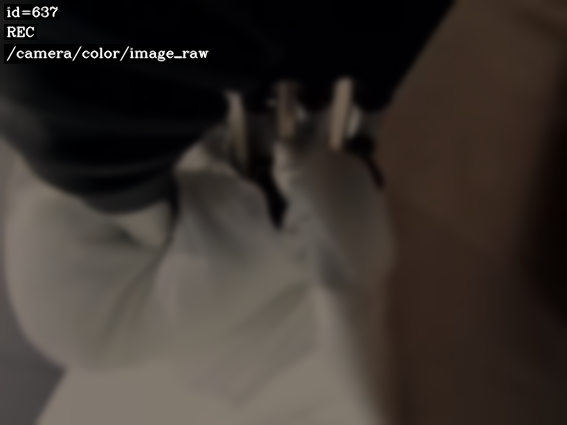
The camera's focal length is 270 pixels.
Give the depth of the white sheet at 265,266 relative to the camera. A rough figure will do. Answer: around 0.10 meters
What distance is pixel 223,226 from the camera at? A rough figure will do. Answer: around 0.10 meters
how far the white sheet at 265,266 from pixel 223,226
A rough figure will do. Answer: around 0.02 meters
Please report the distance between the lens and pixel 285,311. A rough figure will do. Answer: around 0.10 meters
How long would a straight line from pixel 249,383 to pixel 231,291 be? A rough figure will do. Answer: around 0.04 meters
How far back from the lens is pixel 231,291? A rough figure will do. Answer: around 0.10 meters
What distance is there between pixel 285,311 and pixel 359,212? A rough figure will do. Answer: around 0.05 meters
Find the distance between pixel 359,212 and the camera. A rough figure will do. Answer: around 0.09 meters
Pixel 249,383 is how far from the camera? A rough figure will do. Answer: around 0.10 meters
